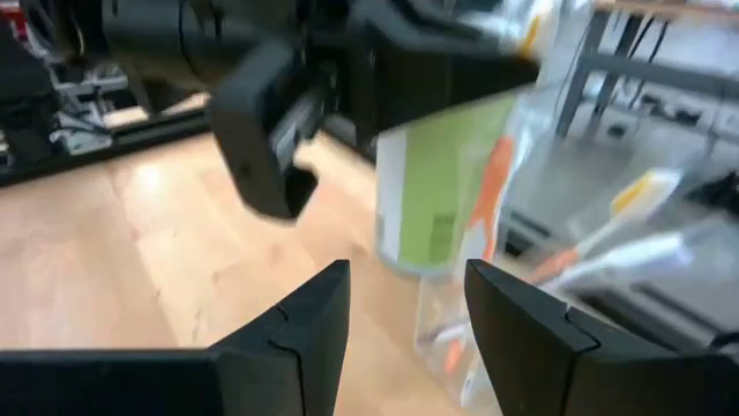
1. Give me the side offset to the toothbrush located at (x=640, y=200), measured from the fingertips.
Right: 12.2cm
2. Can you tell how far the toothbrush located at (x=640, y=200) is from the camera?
Around 18.2cm
